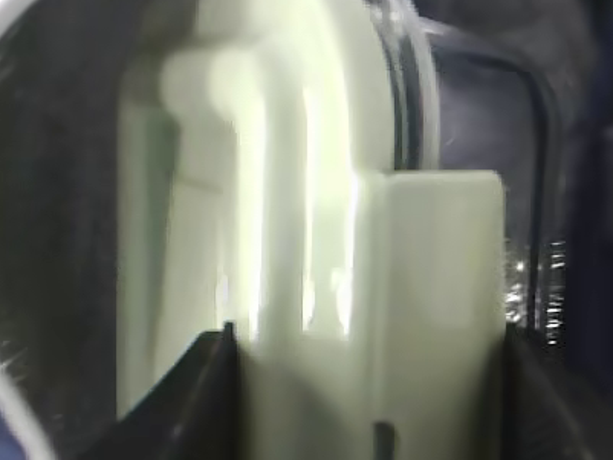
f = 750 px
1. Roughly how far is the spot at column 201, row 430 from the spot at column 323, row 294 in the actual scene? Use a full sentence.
distance from the spot at column 201, row 430 to the spot at column 323, row 294 is roughly 2.1 cm
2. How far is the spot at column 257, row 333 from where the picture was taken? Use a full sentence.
The camera is separated from the spot at column 257, row 333 by 10.1 cm.
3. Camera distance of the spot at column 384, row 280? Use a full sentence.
The spot at column 384, row 280 lies at roughly 8.7 cm from the camera.
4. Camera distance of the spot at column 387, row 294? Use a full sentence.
From where the picture was taken, the spot at column 387, row 294 is about 8.8 cm away.
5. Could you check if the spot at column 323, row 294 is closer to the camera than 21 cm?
yes
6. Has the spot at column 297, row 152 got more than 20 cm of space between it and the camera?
no
